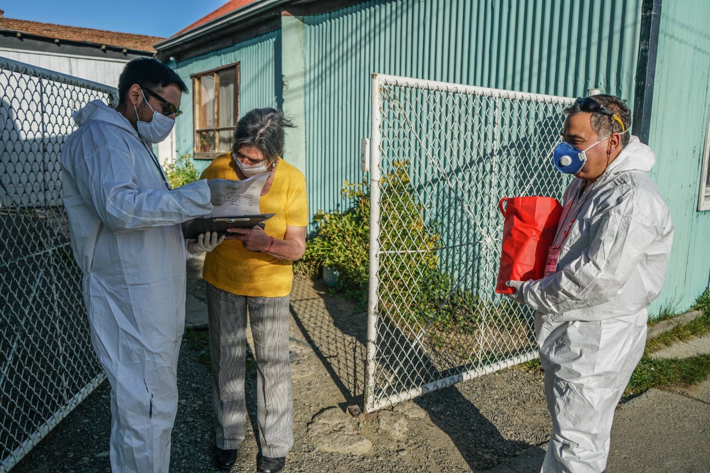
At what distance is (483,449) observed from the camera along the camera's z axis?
3.24m

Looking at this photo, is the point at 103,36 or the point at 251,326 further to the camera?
the point at 103,36

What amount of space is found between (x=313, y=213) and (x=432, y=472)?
5128 mm

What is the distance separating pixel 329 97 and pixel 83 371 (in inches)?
186

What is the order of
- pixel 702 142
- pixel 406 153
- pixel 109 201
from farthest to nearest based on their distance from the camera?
pixel 702 142 → pixel 406 153 → pixel 109 201

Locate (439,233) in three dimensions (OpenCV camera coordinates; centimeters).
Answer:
(89, -3, 550)

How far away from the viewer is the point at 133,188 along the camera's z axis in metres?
2.01

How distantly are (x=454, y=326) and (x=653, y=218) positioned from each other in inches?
120

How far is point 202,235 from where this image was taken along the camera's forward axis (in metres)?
2.39

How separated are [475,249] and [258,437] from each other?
3.12 m

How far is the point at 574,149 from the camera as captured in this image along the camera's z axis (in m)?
2.25

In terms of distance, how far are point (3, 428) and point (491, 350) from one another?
10.7 ft

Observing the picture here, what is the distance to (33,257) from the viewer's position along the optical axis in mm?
2928

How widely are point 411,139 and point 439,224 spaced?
1276mm

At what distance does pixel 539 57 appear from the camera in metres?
4.87

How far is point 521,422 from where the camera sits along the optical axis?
139 inches

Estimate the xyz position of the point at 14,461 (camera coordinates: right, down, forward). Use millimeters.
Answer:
(-1713, 1131, 2617)

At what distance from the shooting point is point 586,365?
83.1 inches

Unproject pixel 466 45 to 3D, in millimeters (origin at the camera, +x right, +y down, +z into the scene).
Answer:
(1160, -1996, 5434)

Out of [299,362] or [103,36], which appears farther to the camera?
[103,36]

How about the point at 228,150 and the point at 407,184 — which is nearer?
the point at 407,184

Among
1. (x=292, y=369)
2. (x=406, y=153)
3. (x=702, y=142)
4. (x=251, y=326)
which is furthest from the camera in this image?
(x=702, y=142)

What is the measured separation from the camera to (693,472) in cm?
297
